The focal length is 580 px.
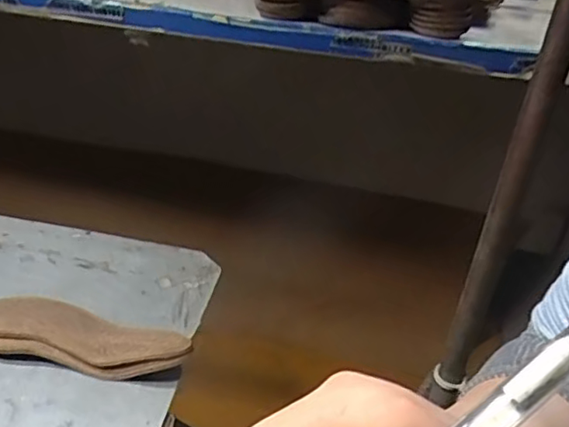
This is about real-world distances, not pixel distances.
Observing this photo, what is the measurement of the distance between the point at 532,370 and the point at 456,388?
1.877ft

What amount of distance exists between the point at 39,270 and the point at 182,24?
0.329 metres

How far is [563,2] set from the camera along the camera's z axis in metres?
0.500

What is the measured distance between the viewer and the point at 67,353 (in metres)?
0.520

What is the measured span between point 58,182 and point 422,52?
116.2 centimetres

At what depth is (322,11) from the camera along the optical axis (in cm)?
63.0

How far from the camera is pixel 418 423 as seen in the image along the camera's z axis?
0.502ft

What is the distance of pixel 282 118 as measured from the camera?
1.233m

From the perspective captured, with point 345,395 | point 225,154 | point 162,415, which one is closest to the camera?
point 345,395

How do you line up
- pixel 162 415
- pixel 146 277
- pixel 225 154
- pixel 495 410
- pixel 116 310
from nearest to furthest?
pixel 495 410
pixel 162 415
pixel 116 310
pixel 146 277
pixel 225 154

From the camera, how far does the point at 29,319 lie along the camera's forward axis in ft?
1.781

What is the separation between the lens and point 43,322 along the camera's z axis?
541 millimetres

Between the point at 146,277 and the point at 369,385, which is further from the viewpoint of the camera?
the point at 146,277

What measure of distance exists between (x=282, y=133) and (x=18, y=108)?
57.7 centimetres

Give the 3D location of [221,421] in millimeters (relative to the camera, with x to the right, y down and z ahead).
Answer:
(-146, 475, 1315)

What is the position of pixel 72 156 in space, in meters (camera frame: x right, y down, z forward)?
(-0.536, -0.144, 1.416)

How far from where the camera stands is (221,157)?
1306 millimetres

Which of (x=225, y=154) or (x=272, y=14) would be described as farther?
(x=225, y=154)

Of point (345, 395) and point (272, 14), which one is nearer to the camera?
point (345, 395)

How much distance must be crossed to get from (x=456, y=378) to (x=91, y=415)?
15.94 inches

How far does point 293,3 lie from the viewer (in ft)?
2.034

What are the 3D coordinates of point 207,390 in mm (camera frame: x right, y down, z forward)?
(-179, 410, 1325)

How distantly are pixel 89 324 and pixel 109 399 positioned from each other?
0.293 ft
